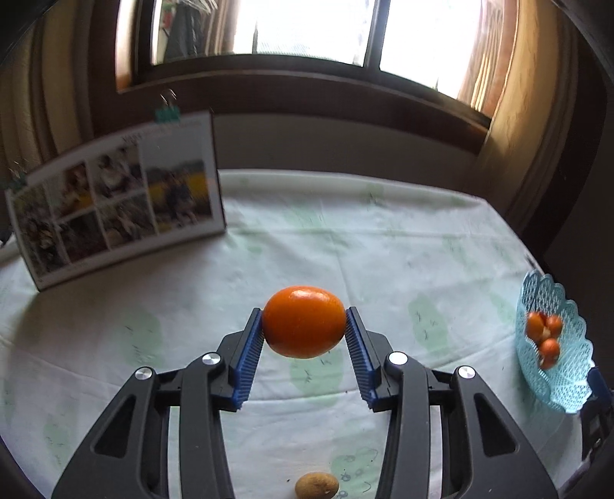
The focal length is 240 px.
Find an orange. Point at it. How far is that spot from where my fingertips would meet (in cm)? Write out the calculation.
Where the fingertips would meet: at (303, 315), depth ≈ 13.1 cm
Orange: at (303, 319), depth ≈ 10.4 cm
Forward = object depth - fingertip depth = 10.4 - 13.1 = -2.7 cm
Right of the fingertips ≈ 0.0 cm
Down from the fingertips ≈ -0.5 cm
Straight-line distance = √(forward² + right² + down²) = √((-2.7)² + 0.0² + (-0.5)²) = 2.7 cm
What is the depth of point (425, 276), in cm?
26.0
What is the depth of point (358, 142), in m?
0.601
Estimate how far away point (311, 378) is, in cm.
16.8
